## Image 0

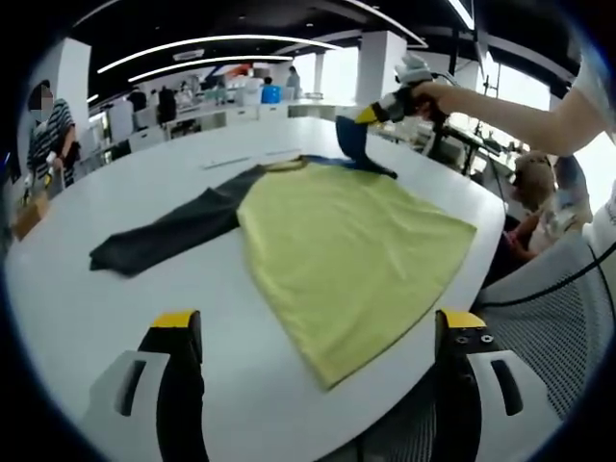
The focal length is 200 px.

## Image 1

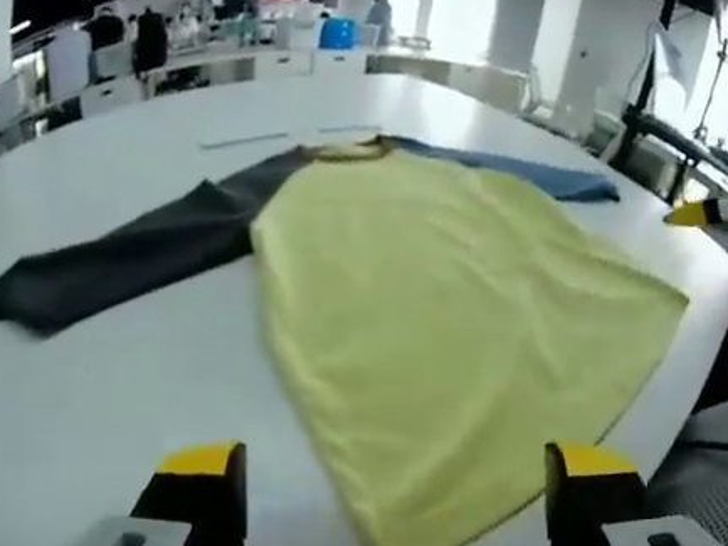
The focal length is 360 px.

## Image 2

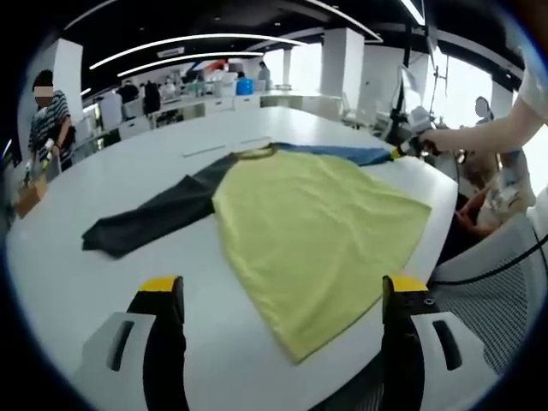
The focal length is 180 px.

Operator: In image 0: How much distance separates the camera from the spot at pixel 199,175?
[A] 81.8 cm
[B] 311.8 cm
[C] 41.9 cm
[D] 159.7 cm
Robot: [C]
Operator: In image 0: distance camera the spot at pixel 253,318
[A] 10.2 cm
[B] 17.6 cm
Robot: [B]
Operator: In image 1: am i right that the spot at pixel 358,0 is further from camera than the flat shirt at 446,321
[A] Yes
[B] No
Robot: [A]
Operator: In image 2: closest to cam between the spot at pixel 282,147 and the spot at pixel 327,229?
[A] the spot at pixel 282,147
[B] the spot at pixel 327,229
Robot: [B]
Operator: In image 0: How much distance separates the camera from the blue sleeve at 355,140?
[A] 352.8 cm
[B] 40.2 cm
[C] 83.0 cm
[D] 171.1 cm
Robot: [B]
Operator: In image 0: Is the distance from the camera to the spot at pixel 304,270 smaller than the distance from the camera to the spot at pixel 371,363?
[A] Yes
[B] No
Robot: [B]
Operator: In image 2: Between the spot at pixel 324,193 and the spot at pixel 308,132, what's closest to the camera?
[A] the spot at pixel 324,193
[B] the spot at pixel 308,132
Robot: [A]
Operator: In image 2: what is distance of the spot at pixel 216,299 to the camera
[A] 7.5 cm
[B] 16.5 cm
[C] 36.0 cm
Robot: [B]
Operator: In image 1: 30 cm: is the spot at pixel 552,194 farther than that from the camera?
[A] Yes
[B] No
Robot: [A]
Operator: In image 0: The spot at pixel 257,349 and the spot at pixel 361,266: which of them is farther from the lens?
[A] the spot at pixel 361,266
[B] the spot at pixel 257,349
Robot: [A]
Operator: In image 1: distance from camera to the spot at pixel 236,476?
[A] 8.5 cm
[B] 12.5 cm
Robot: [A]
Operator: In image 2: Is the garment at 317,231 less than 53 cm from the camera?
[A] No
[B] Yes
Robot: [B]
